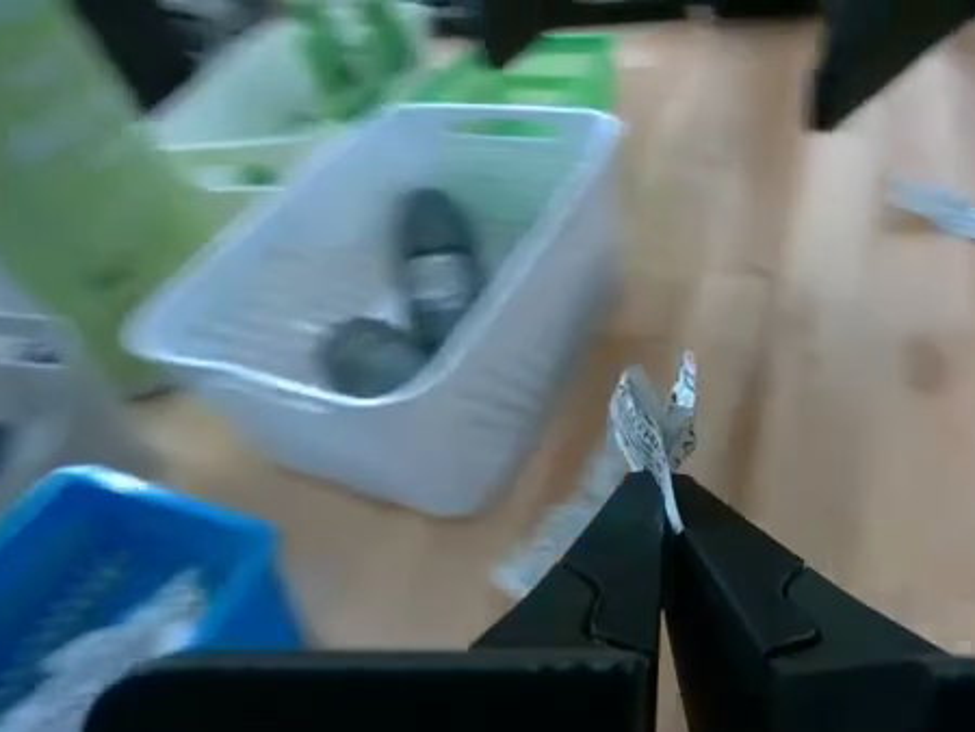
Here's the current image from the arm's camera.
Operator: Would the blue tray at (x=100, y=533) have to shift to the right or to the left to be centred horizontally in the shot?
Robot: right
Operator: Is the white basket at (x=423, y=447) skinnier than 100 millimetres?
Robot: nope
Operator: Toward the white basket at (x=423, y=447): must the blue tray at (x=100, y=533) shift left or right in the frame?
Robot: right
